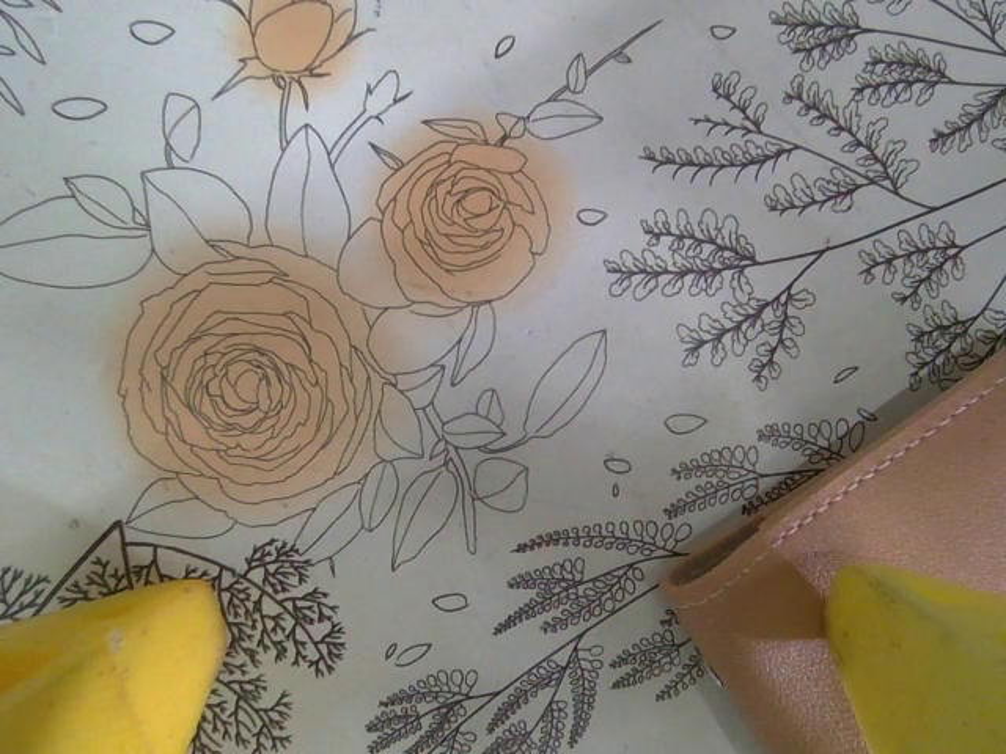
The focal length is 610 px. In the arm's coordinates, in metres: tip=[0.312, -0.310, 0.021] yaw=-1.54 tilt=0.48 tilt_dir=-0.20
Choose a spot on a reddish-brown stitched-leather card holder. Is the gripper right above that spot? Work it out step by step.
Reddish-brown stitched-leather card holder: at (917, 503)
Going straight down, the gripper lands at: (516, 590)
Gap right in the picture ≈ 0.062 m
Gap up in the picture ≈ 0.014 m
Picture right, in the arm's axes = (cos(yaw), sin(yaw)) = (cos(-1.54), sin(-1.54)) = (0.031, -1.000)
Picture up, in the arm's axes = (-sin(yaw), cos(yaw)) = (1.000, 0.031)
Move = gap right × picture right + gap up × picture up = 0.062 × (0.031, -1.000) + 0.014 × (1.000, 0.031) = (0.016, -0.062) m
Target = tip + move = (0.312, -0.310) + (0.016, -0.062) = (0.328, -0.372) m
Distance to move = √(0.016² + (-0.062)²) = 0.064 m
Lined up (within 0.02 m)? 0.064 ≥ 0.02, so no
